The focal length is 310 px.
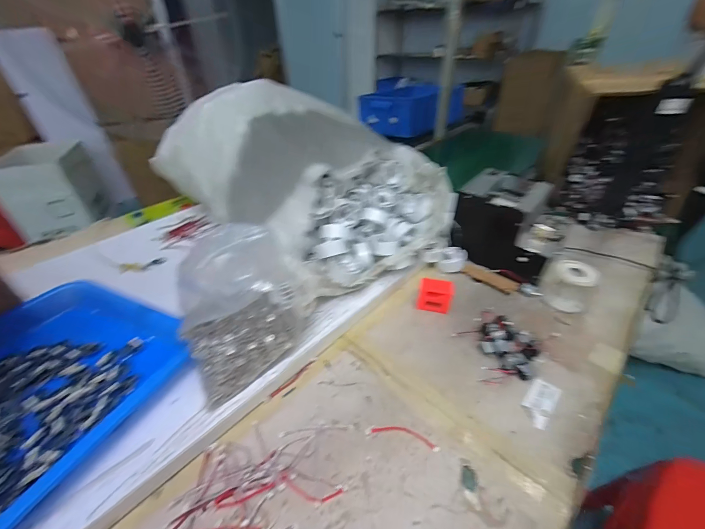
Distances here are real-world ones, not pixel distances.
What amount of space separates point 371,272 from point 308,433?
262mm

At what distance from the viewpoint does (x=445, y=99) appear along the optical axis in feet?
4.307

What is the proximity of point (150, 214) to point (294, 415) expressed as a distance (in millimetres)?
783

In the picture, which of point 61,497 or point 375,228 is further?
point 375,228

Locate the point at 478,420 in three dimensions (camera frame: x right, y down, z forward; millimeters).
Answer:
(157, 194, 392)

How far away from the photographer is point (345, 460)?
1.203 ft

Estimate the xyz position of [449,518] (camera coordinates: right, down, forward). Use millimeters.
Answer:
(98, 256, 318)

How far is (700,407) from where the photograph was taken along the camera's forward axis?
1.412 m

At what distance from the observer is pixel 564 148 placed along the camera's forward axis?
74.9 centimetres

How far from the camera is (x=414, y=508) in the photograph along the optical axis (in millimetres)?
326

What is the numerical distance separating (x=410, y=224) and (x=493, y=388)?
0.324 meters

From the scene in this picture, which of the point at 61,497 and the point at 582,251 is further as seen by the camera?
the point at 582,251

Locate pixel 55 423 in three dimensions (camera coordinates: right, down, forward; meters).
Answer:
(-0.363, 0.195, 0.386)

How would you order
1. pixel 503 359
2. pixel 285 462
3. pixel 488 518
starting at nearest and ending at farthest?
pixel 488 518, pixel 285 462, pixel 503 359

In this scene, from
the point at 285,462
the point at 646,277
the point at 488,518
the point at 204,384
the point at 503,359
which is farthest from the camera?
the point at 646,277

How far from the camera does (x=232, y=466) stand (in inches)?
14.34

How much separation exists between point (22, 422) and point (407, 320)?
1.737 ft

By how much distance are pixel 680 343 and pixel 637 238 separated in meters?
1.184

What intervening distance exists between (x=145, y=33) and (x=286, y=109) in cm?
104.4

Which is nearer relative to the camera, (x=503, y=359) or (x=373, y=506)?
(x=373, y=506)

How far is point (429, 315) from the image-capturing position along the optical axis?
1.746 feet

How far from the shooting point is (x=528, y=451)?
1.194 ft

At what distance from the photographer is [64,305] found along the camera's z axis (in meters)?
0.548
